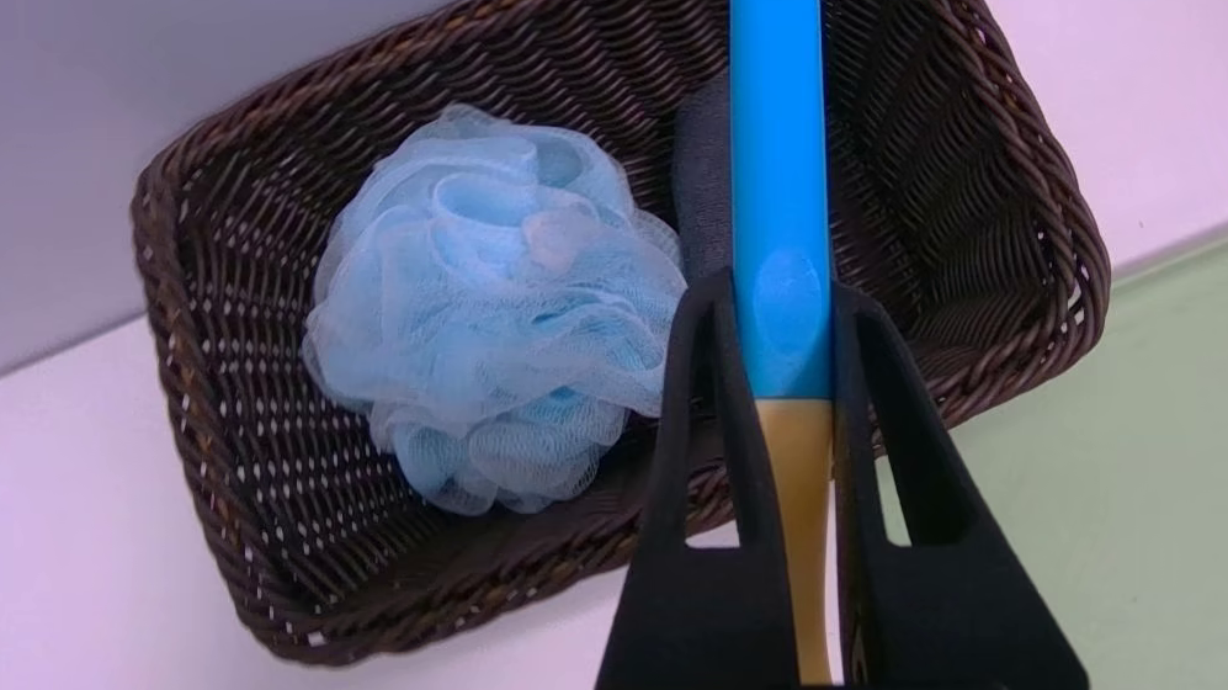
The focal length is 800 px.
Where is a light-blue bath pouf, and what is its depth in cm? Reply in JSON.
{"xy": [488, 302], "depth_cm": 24.0}
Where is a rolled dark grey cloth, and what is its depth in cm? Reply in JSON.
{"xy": [700, 180], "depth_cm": 30.8}
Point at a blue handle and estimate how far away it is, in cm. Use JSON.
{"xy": [776, 105], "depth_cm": 11.3}
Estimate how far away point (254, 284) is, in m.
0.307
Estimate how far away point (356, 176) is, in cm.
32.2
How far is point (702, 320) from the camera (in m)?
0.109
